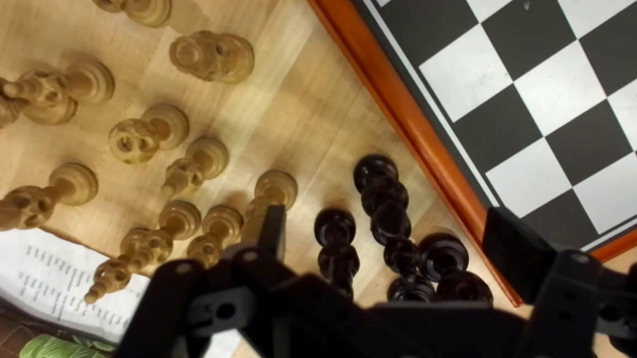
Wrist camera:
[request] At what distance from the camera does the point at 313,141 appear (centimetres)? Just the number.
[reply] 24.7
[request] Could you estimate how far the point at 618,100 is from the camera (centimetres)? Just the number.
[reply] 21.4
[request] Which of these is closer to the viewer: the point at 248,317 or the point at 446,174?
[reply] point at 248,317
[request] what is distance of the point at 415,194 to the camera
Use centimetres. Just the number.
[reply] 25.5
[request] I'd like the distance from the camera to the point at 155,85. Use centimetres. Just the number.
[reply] 24.0
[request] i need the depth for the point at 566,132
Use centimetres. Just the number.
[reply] 22.1
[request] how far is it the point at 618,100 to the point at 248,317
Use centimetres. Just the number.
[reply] 23.9
